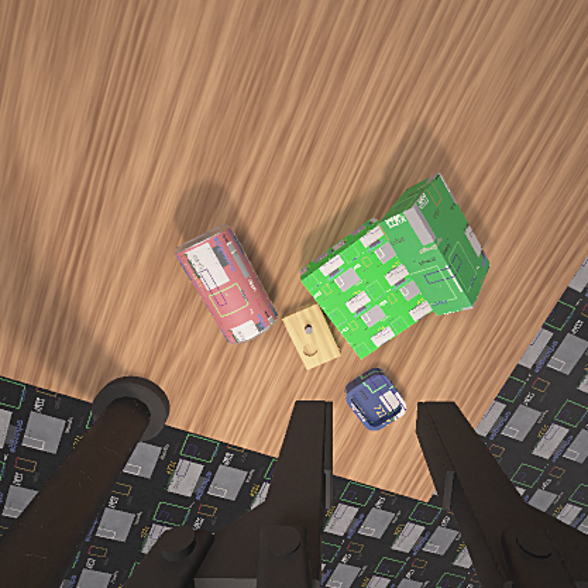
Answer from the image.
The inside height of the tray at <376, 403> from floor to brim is 13 mm.
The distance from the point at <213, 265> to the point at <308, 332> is 142 mm.
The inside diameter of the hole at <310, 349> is 19 mm.
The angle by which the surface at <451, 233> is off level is 46°.
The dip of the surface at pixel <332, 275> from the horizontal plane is 0°.
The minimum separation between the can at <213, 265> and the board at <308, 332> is 11 mm.
